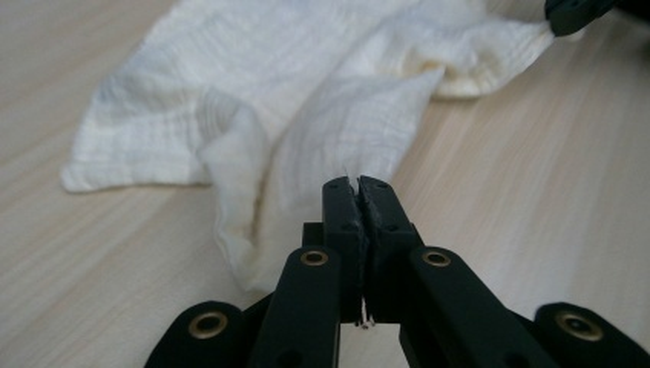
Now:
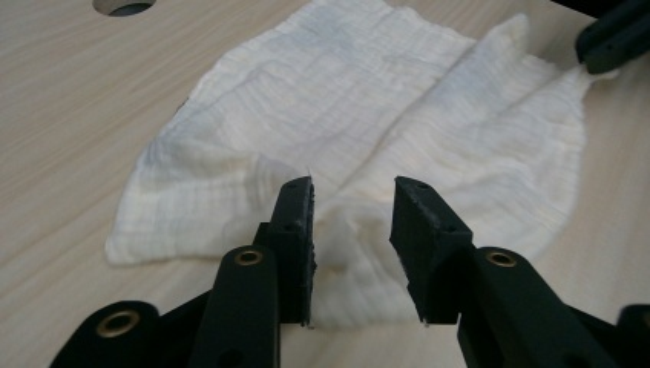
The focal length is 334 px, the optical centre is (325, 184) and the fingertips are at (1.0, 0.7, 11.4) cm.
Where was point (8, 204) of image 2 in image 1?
out of view
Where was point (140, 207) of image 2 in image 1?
[96, 139]
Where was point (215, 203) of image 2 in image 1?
[170, 135]
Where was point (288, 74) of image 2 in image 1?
[245, 21]
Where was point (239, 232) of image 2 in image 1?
[193, 161]
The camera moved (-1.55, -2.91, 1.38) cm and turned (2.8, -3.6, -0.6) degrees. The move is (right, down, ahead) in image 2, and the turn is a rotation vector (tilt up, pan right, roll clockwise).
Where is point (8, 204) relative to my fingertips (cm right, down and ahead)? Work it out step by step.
Match in image 1: out of view, so can't triangulate
Depth by eye ≈ 17.4 cm
Right of the camera ≈ -16.7 cm
Down from the camera ≈ 1.1 cm
Offset = (right, down, depth) - fingertips = (-16.7, 1.1, 17.4) - (1.0, 0.7, 11.4) = (-17.7, 0.4, 6.0) cm
Between the fingers? no
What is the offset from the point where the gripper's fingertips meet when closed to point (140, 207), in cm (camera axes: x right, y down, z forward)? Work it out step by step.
Match in image 1: (96, 139)
Lens distortion: small
Without the rotation = (96, 139) rotated by (-2.8, 3.6, 0.6) degrees = (127, 155)
Parallax in y = 155 - 207 = -52 px
Pixels from centre = 155 - 184 = -29 px
Depth = (focal length * move down - pixels from centre * move ahead) / parallax = (334 * (-2.91) - (-29) * 1.38) / (-52) = (-971.94 - (-40.02)) / (-52) = -931.92 / (-52) = 17.9 cm
Right of the camera = (x - centre x) * depth / focal length = (140 - 325) * 17.9 / 334 = -9.9 cm
Down from the camera = (y - centre y) * depth / focal length = (207 - 184) * 17.9 / 334 = 1.2 cm
Offset = (right, down, depth) - fingertips = (-9.9, 1.2, 17.9) - (1.0, 0.7, 11.4) = (-10.9, 0.5, 6.5) cm
Between the fingers? no
